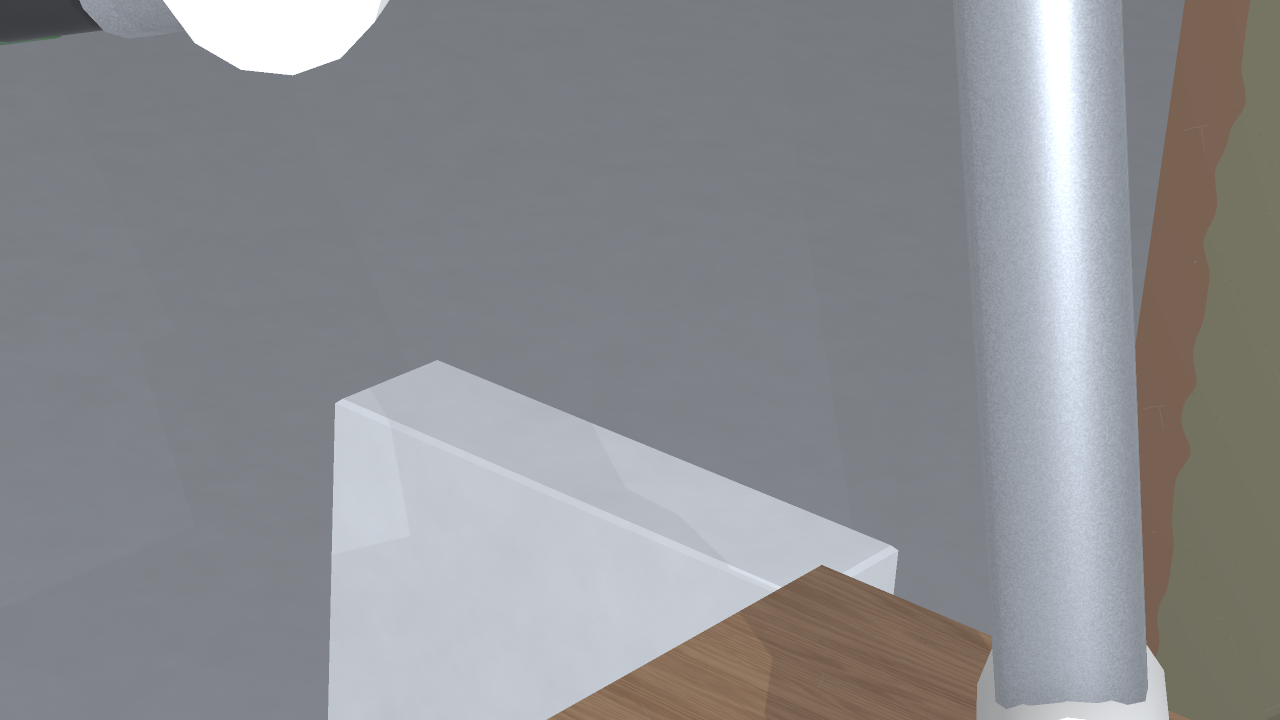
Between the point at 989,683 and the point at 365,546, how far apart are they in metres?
1.19

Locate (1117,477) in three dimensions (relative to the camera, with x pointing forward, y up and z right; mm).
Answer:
(1008, -41, 165)

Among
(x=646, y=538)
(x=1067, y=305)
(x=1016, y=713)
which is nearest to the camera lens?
(x=1067, y=305)

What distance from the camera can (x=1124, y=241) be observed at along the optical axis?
3.225 ft

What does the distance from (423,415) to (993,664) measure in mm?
1163

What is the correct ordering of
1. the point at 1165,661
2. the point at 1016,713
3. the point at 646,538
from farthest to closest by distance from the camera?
the point at 646,538 → the point at 1165,661 → the point at 1016,713

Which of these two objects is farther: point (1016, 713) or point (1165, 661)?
point (1165, 661)

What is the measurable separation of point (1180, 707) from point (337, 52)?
95.5 centimetres

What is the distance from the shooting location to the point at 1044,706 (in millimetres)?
1039

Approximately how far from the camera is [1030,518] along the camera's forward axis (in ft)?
3.32

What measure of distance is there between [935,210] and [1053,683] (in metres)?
2.99

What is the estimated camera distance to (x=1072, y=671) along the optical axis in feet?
3.38

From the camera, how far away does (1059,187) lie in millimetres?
961

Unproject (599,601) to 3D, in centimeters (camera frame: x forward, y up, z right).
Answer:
(208.2, -17.2, -2.9)

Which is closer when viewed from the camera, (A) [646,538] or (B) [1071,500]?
(B) [1071,500]

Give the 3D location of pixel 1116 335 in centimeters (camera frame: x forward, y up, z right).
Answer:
(99.0, 0.8, 16.2)

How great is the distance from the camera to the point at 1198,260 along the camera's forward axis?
1.60 meters

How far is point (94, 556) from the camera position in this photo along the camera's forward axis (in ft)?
9.65

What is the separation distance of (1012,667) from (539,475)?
1.08 m

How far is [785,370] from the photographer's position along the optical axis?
3.47 metres

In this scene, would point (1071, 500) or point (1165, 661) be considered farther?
point (1165, 661)

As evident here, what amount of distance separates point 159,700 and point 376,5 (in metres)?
1.90

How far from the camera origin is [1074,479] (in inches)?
39.48
